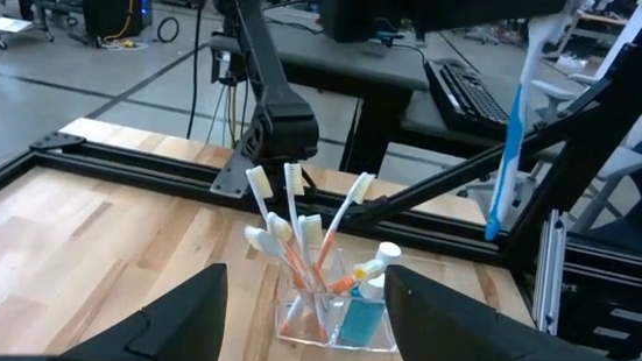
How far does the hand need to go straight ahead to be even with the white cap at column 373, row 284?

19.8 cm.

How much up-down offset separates the white cap at column 373, row 284 from the TCP's approach line in the tool frame?

11.9 cm down.

Left or right of the claw is the white cap at column 373, row 284?

Right.

